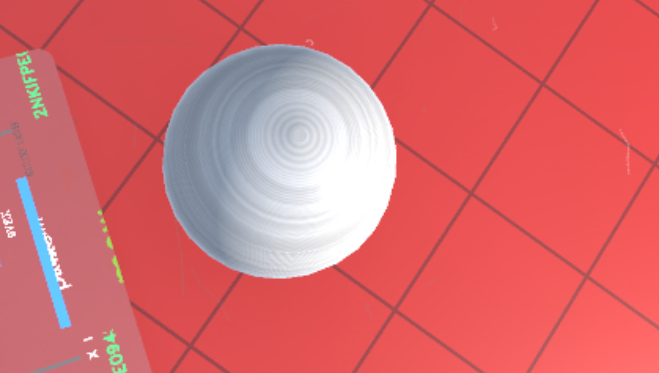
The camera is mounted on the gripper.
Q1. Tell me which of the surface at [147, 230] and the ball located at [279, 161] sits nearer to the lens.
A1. The ball located at [279, 161].

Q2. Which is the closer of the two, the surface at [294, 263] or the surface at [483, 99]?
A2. The surface at [294, 263].

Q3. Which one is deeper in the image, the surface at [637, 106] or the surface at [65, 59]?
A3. The surface at [637, 106].

